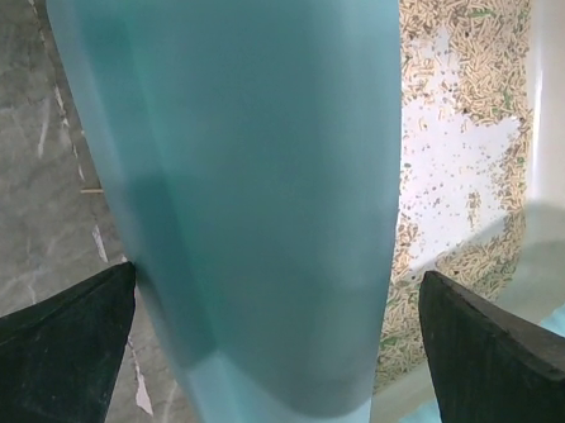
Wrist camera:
What's the distance from my viewpoint to pixel <266, 224>? Use centimetres. Just the number.
11.6

Tell me the distance from the viewpoint to pixel <414, 156>. Use centimetres. Just the number.
31.0

Depth reading at pixel <509, 318>? Use centimetres. Just the number.
10.1

Is pixel <522, 219> nearer the camera than pixel <303, 280> is? Write 1 for yes and 0 for no.
0

